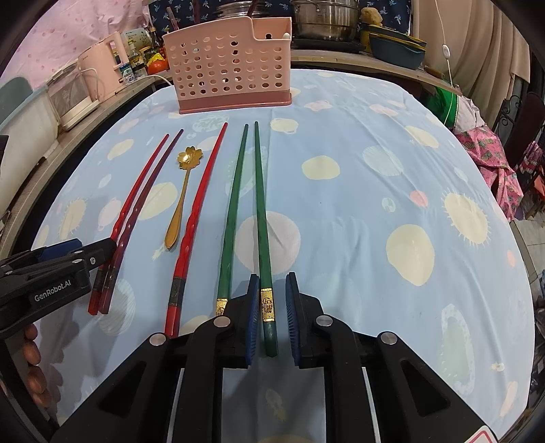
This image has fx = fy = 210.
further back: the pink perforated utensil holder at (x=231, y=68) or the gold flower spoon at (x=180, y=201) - the pink perforated utensil holder
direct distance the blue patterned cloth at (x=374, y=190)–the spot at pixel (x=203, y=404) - 0.18 m
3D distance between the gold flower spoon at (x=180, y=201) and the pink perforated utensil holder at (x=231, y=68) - 0.21 m
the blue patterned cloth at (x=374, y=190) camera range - 0.16 m
